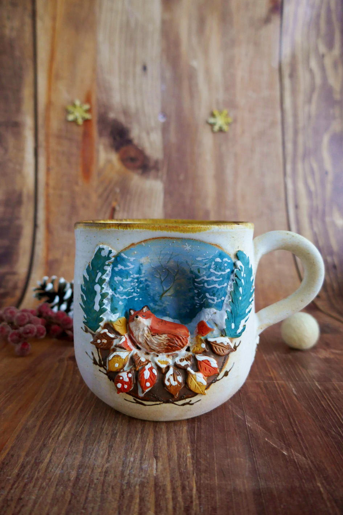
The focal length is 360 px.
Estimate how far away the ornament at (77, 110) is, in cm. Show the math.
Edge pixels: (78, 99), (78, 125)
Physical span ≈ 3.0 cm
Span in pixels = 125 - 99 = 26 px
Depth = focal length * physical span / span in pixels = 360 * 3.0 / 26 = 41.5 cm
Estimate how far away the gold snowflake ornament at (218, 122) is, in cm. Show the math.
Edge pixels: (206, 120), (232, 120)
Physical span ≈ 3.2 cm
Span in pixels = 232 - 206 = 26 px
Depth = focal length * physical span / span in pixels = 360 * 3.2 / 26 = 44.3 cm
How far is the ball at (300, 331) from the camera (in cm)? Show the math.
Edge pixels: (280, 331), (319, 331)
Physical span ≈ 2.7 cm
Span in pixels = 319 - 280 = 39 px
Depth = focal length * physical span / span in pixels = 360 * 2.7 / 39 = 24.9 cm
